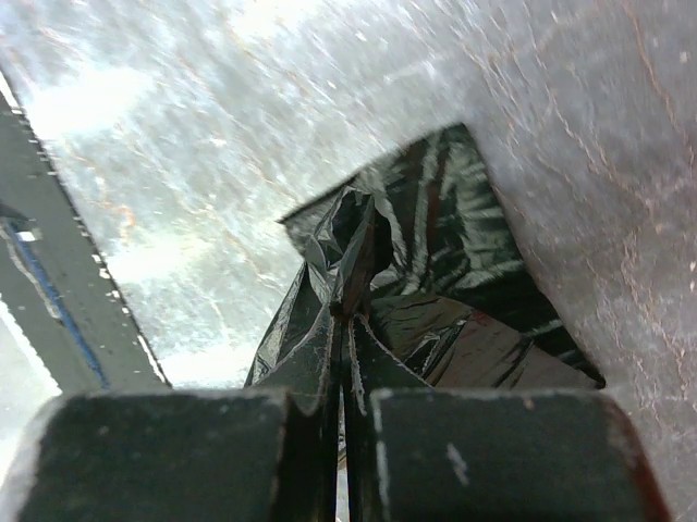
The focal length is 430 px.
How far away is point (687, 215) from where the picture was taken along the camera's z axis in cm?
19.4

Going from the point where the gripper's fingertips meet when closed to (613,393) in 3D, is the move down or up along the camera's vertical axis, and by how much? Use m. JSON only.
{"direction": "down", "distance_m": 0.056}

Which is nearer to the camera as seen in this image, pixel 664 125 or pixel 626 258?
pixel 664 125

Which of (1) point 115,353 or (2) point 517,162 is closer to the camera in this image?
(2) point 517,162

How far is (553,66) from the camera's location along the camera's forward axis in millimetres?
185

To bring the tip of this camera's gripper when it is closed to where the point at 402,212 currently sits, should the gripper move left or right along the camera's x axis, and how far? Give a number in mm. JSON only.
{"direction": "right", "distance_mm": 32}

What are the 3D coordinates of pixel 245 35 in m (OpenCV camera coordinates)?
(-0.051, -0.114, 0.213)

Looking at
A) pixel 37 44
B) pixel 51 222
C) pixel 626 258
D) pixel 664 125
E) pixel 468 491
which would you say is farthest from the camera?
pixel 51 222

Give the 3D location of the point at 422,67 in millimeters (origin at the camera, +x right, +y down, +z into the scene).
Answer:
(35, -91, 198)

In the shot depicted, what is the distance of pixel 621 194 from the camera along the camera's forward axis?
19.8 cm

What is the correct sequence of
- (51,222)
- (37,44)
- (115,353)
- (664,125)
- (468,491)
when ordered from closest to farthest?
(468,491) < (664,125) < (37,44) < (51,222) < (115,353)

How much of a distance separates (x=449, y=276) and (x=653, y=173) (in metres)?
0.10

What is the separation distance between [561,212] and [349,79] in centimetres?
12.3

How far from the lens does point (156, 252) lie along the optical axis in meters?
0.28

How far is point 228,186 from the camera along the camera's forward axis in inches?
9.82

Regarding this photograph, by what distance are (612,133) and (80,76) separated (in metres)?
0.28

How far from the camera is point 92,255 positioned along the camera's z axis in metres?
0.30

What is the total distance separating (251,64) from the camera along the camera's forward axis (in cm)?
21.8

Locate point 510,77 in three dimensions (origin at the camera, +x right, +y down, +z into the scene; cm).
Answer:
(7.4, -8.3, 19.1)

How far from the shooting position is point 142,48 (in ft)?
0.75

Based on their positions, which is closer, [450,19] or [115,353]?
[450,19]

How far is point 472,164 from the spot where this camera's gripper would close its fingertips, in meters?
0.11

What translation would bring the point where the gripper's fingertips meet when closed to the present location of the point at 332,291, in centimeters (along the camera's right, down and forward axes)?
(-0.2, -0.8, -0.9)

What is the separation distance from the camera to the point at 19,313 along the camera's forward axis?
34.2 cm

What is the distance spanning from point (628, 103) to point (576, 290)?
0.09 m

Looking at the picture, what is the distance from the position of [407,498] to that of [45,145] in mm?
326

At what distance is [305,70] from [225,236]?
11.0 cm
